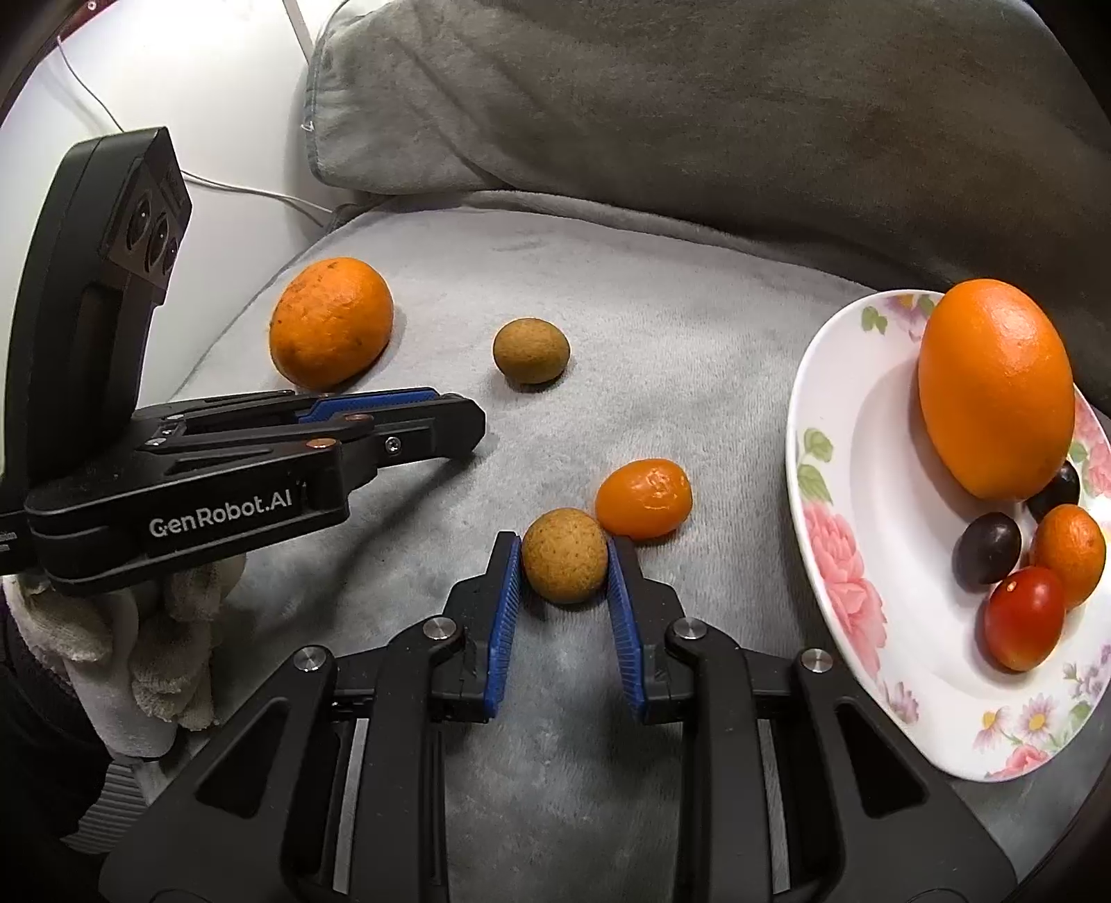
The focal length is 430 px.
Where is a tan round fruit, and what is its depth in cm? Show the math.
Location: (564, 559)
Edge pixels: (564, 508), (564, 603)
Apparent size = 603 - 508 = 95 px
Real size: about 2.7 cm
Distance = focal length * real size / apparent size = 430 * 2.7 / 95 = 12.2 cm
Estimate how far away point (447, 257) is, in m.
0.251
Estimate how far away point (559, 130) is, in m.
0.207
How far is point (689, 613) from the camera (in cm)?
11.2
